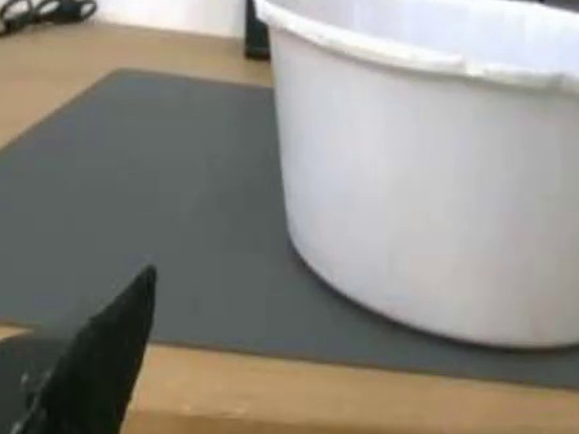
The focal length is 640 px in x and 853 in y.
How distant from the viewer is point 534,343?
27.3 cm

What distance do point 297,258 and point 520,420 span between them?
0.139 m

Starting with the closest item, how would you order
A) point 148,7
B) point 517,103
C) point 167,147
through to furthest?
point 517,103
point 167,147
point 148,7

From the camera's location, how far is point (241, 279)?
318 millimetres

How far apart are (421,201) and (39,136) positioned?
0.316 meters

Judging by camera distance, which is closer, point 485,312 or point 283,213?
point 485,312

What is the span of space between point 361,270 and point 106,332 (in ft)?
0.584

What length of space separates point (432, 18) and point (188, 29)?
50.0cm

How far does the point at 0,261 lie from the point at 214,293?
0.105 meters

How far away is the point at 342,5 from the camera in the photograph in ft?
1.330

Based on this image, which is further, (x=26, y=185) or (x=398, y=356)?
(x=26, y=185)

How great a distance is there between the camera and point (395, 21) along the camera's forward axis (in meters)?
0.420

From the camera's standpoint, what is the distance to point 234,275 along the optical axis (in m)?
0.320

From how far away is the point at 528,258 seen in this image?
254mm

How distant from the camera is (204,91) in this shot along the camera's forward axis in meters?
0.599

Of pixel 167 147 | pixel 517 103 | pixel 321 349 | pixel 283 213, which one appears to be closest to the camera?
pixel 517 103

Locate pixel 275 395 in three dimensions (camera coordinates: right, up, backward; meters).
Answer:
(-0.005, -0.053, -0.250)

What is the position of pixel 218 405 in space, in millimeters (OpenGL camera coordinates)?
(-27, -55, -244)

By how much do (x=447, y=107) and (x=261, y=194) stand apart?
0.626 ft

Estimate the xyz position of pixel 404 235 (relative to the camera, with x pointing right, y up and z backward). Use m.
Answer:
(0.048, -0.006, -0.259)

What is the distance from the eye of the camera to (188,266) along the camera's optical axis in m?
0.325

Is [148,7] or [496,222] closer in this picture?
[496,222]

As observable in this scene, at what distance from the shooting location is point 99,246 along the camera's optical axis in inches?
13.25
